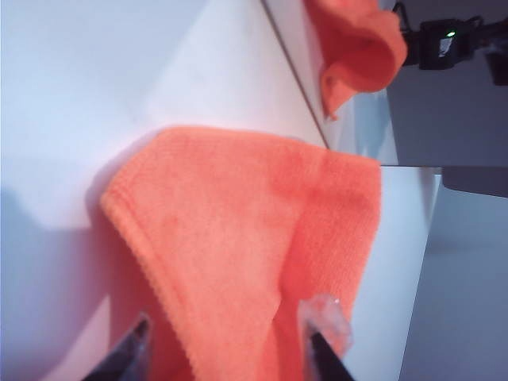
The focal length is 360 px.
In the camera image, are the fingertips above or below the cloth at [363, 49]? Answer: Below.
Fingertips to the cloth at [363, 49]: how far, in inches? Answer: 10.1 in.
